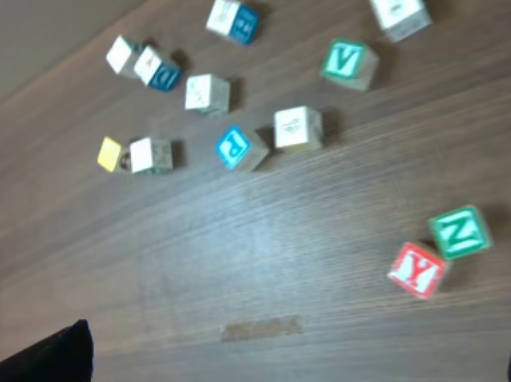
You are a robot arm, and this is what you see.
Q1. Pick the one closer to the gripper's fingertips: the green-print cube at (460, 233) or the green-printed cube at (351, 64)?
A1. green-print cube

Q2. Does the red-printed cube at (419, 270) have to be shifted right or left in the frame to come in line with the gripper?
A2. left

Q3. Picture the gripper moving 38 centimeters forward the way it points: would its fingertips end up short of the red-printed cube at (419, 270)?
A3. Nope

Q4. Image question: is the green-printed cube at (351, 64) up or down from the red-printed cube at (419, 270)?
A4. up

